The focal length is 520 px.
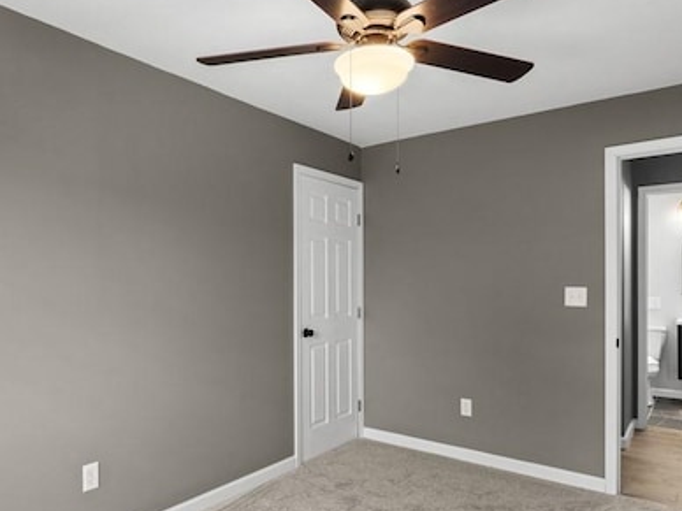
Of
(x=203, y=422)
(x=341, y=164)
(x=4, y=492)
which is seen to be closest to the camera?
(x=4, y=492)

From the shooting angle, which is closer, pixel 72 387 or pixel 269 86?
pixel 72 387

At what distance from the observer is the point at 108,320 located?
2.43m

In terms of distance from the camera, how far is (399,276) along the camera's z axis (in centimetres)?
419

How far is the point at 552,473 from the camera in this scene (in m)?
3.48

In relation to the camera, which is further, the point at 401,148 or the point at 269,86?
the point at 401,148

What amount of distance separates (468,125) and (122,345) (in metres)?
2.82

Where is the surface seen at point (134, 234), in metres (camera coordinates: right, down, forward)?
(-1.06, -0.11, 2.58)

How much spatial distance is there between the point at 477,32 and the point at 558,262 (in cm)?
172

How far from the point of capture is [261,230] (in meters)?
3.39

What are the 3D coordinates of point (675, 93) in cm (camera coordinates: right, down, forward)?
(190, -91, 325)

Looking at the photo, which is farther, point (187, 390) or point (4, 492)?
point (187, 390)

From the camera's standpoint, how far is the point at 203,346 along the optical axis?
294cm

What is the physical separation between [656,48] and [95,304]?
295 centimetres

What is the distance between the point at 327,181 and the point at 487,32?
1.77m

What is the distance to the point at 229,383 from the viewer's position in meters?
3.10

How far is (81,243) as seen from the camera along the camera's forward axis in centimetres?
233

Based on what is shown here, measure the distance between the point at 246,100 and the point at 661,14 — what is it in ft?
7.01

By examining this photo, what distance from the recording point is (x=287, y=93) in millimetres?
3194

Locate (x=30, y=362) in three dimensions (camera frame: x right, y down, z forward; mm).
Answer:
(-1339, 461, 2101)

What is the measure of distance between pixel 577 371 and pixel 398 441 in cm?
145

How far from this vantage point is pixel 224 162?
10.3 ft

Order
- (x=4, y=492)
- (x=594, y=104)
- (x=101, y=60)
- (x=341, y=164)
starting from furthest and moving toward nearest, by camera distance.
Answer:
(x=341, y=164) > (x=594, y=104) > (x=101, y=60) > (x=4, y=492)
